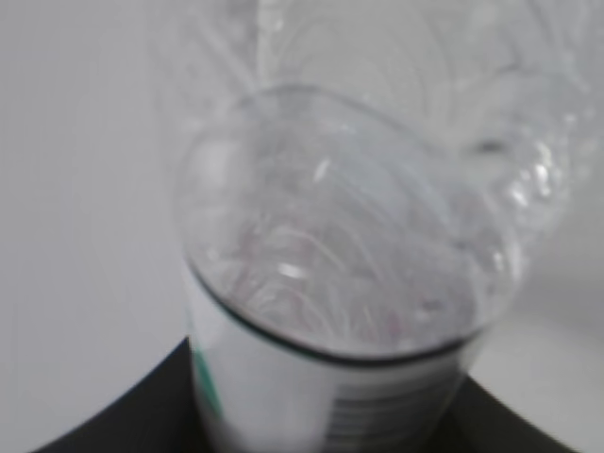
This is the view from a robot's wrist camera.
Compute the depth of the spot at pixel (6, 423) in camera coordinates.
26.3 cm.
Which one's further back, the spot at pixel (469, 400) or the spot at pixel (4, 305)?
The spot at pixel (4, 305).
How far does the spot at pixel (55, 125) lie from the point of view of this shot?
30.0 cm.
